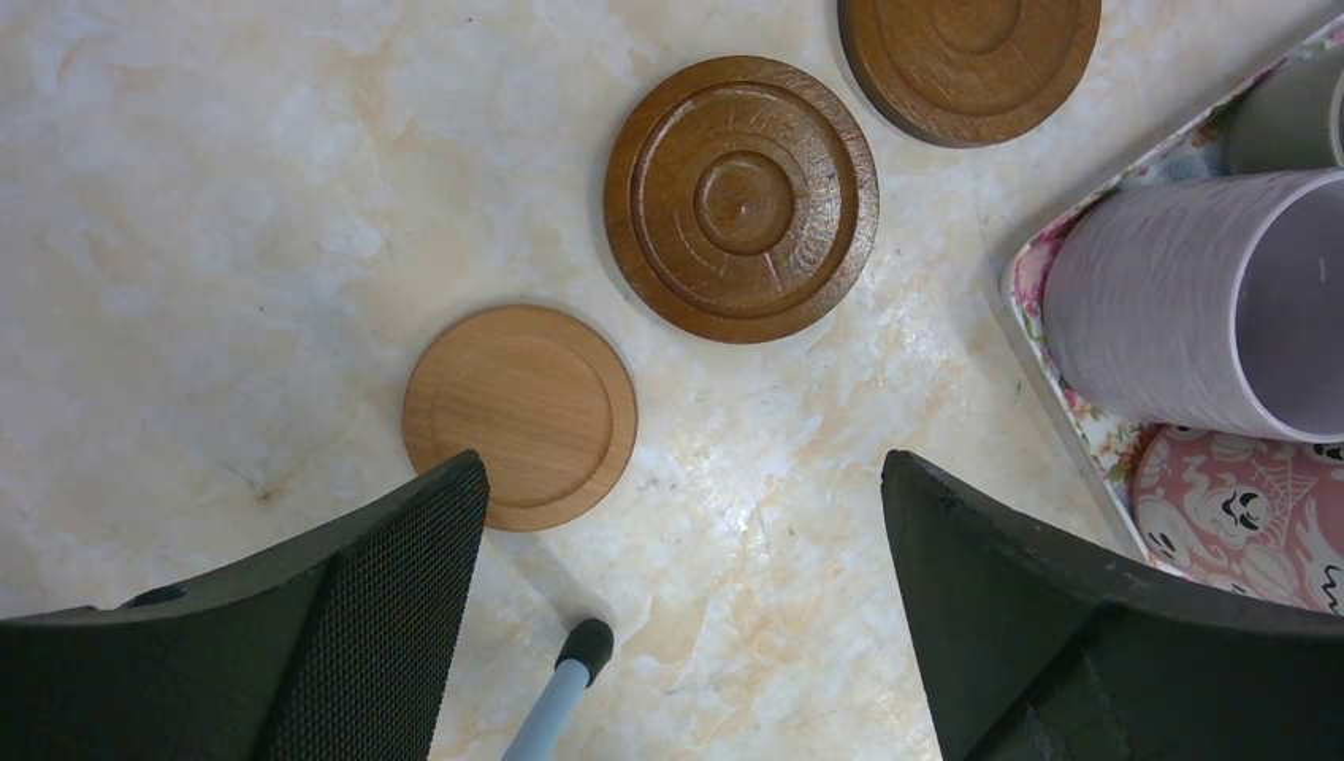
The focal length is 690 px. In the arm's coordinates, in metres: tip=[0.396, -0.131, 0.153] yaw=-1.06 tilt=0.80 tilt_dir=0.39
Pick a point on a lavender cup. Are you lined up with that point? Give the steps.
Lavender cup: at (1192, 316)
Going straight down, the gripper lands at: (641, 402)
Gap right in the image ~ 0.183 m
Gap up in the image ~ 0.036 m
Image right, in the arm's axes = (cos(yaw), sin(yaw)) = (cos(-1.06), sin(-1.06)) = (0.489, -0.872)
Image up, in the arm's axes = (-sin(yaw), cos(yaw)) = (0.872, 0.489)
Move = gap right * image right + gap up * image up = 0.183 * (0.489, -0.872) + 0.036 * (0.872, 0.489) = (0.121, -0.142) m
Target = tip + move = (0.396, -0.131) + (0.121, -0.142) = (0.517, -0.273) m
Distance to move = sqrt(0.121**2 + (-0.142)**2) = 0.187 m
Lined up (within 0.02 m)? 0.187 >= 0.02, so no
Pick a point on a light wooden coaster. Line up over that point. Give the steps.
Light wooden coaster: at (520, 392)
Going straight down, the gripper lands at: (641, 402)
Gap right in the image ~ -0.048 m
Gap up in the image ~ 0.005 m
Image right, in the arm's axes = (cos(yaw), sin(yaw)) = (cos(-1.06), sin(-1.06)) = (0.489, -0.872)
Image up, in the arm's axes = (-sin(yaw), cos(yaw)) = (0.872, 0.489)
Move = gap right * image right + gap up * image up = -0.048 * (0.489, -0.872) + 0.005 * (0.872, 0.489) = (-0.019, 0.044) m
Target = tip + move = (0.396, -0.131) + (-0.019, 0.044) = (0.377, -0.087) m
Distance to move = sqrt((-0.019)**2 + 0.044**2) = 0.048 m
Lined up to begin with (within 0.02 m)? 0.048 >= 0.02, so no
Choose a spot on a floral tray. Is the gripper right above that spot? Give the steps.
Floral tray: at (1183, 157)
Going straight down, the gripper lands at: (641, 402)
Gap right in the image ~ 0.243 m
Gap up in the image ~ 0.108 m
Image right, in the arm's axes = (cos(yaw), sin(yaw)) = (cos(-1.06), sin(-1.06)) = (0.489, -0.872)
Image up, in the arm's axes = (-sin(yaw), cos(yaw)) = (0.872, 0.489)
Move = gap right * image right + gap up * image up = 0.243 * (0.489, -0.872) + 0.108 * (0.872, 0.489) = (0.213, -0.159) m
Target = tip + move = (0.396, -0.131) + (0.213, -0.159) = (0.609, -0.290) m
Distance to move = sqrt(0.213**2 + (-0.159)**2) = 0.266 m
Lined up (within 0.02 m)? 0.266 >= 0.02, so no
